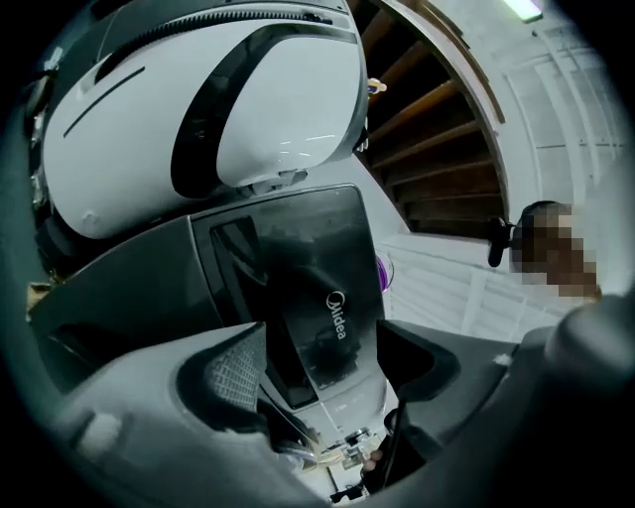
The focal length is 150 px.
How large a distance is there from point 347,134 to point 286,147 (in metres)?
0.15

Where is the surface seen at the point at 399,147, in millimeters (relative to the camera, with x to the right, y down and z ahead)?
(706, -911, 1077)

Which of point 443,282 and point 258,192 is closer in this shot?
point 258,192

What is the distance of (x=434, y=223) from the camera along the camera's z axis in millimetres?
1584

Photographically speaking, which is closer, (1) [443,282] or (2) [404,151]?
(2) [404,151]

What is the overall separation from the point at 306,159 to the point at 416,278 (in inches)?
98.31

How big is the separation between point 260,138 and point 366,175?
1.66 metres

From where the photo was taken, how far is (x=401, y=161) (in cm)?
128.1

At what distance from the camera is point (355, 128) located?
29.9 cm

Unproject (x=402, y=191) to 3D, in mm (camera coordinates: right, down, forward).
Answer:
(988, -697, 1587)

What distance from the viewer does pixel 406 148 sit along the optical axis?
3.343 ft

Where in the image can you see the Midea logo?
[337,316]

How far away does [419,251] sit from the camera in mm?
1731

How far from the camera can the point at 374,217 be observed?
70.12 inches

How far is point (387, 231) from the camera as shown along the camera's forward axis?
1.90 metres

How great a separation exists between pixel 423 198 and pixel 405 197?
244 millimetres

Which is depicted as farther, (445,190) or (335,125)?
(445,190)

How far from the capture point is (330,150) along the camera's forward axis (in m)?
0.35
